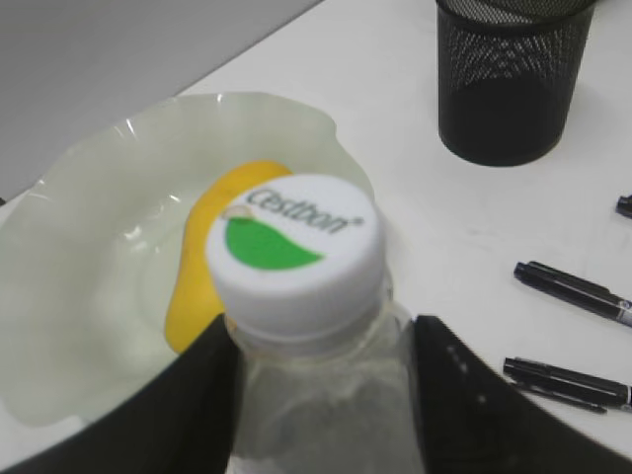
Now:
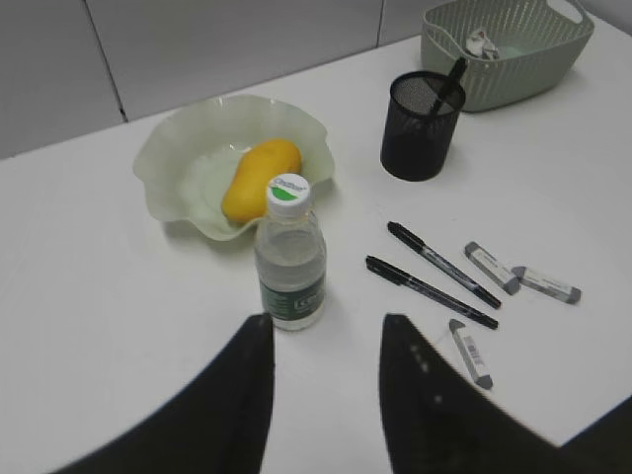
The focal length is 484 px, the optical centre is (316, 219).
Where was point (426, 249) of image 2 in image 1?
[627, 308]
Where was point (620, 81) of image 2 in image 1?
out of view
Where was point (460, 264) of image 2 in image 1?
out of view
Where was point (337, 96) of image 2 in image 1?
[329, 58]
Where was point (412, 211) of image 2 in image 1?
[548, 225]
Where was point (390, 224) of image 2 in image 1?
[522, 269]
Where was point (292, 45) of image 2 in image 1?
[234, 1]
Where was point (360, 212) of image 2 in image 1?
[446, 257]
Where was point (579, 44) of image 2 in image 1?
out of view
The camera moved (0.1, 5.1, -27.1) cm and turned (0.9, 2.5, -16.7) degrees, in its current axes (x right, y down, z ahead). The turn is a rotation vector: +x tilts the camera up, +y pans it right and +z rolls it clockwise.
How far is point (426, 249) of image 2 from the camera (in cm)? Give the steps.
Match in image 1: (627, 308)
Lens distortion: small
Without the rotation = (627, 308) rotated by (-0.9, -2.5, 16.7) degrees = (561, 394)
Parallax in y = 394 - 249 = 145 px
Pixels from centre = 394 - 219 = 175 px
Depth = (focal length · move down - pixels from centre · move ahead) / parallax = (484 · 5.1 - 175 · (-27.1)) / 145 = (2468.4 - (-4742.5)) / 145 = 7210.9 / 145 = 49.7 cm
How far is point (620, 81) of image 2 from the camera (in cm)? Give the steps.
Match in image 1: out of view, so can't triangulate
Depth by eye ≈ 70.8 cm
